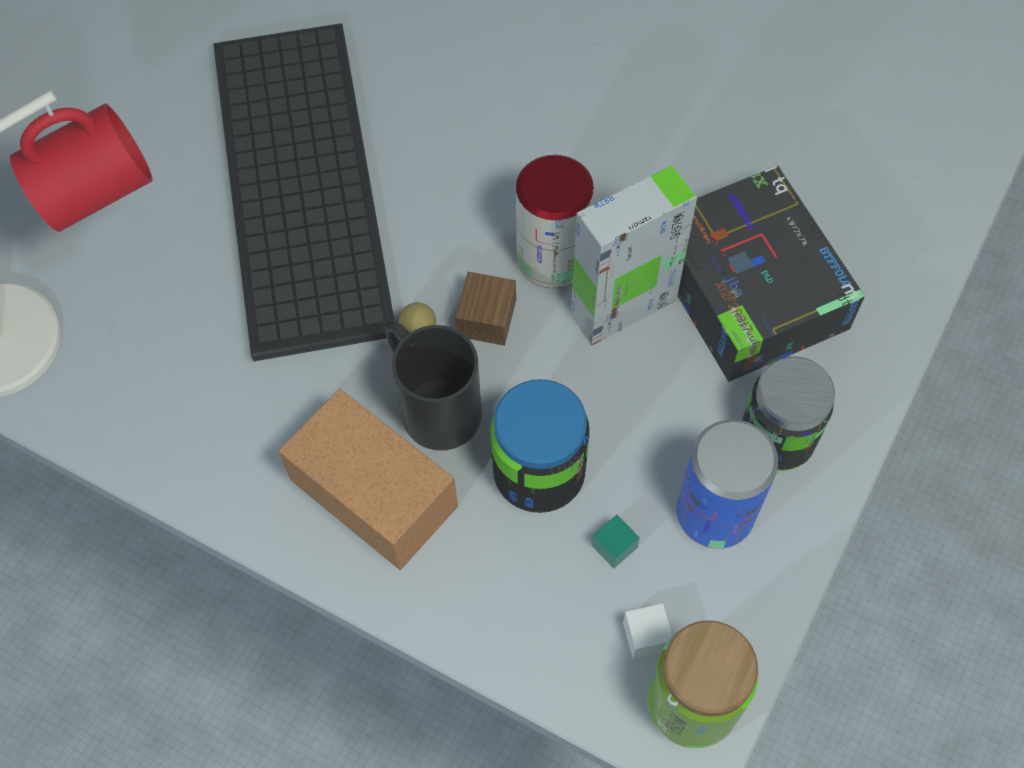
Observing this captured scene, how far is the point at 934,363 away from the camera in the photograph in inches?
81.21

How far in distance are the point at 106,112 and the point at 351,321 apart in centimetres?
27.7

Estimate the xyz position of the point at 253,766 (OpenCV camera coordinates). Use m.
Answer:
(-0.347, 0.513, 1.809)

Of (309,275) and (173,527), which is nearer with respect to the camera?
(173,527)

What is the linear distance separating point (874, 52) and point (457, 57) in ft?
1.37

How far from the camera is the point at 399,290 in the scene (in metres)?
1.23

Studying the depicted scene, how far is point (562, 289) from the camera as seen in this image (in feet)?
4.04

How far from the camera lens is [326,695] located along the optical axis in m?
1.85

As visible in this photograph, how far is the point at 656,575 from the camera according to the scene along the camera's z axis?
1.11 m

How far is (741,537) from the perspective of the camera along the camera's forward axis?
110.7cm

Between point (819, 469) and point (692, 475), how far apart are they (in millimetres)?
171

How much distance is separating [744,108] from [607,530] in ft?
1.54

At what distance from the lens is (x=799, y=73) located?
1336 mm

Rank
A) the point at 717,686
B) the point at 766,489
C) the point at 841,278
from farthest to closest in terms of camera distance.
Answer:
the point at 841,278, the point at 766,489, the point at 717,686

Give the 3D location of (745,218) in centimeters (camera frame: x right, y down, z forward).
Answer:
(20.6, -14.6, 119.0)

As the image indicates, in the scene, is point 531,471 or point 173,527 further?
point 173,527

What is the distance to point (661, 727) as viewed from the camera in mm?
1037

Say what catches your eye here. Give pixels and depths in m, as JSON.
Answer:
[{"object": "cube", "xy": [647, 630], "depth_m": 1.060}, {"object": "jar", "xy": [702, 683], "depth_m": 0.953}]
